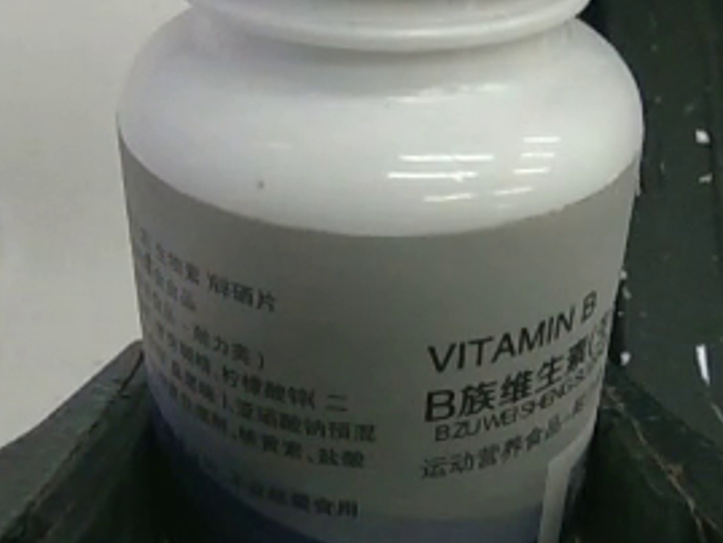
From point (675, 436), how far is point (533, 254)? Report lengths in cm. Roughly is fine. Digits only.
3
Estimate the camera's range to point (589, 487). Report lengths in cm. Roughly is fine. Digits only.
12
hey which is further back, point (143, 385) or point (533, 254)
point (143, 385)
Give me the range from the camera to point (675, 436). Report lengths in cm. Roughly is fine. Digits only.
11
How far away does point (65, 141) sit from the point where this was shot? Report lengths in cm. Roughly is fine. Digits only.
37
